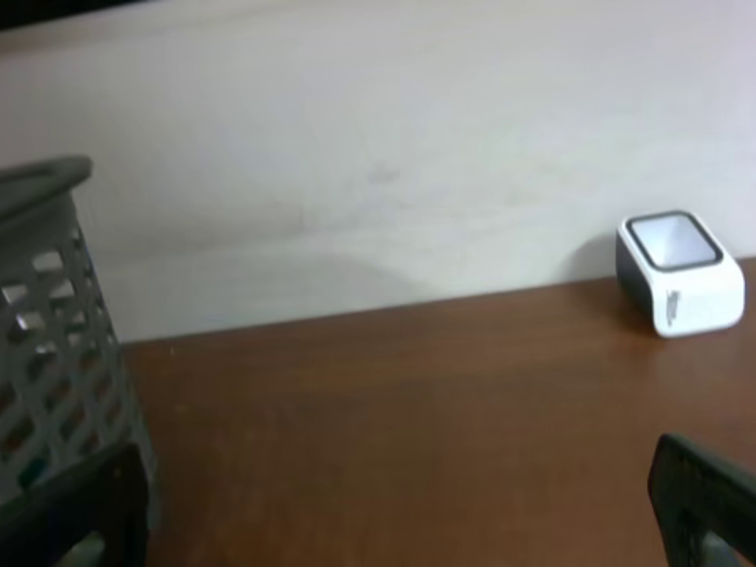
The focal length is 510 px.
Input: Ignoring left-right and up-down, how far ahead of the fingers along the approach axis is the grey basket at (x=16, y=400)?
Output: 0.141 m
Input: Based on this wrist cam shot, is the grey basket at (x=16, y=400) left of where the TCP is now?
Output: yes
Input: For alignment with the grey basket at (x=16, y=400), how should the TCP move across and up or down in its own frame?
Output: 0.202 m left; 0.100 m down
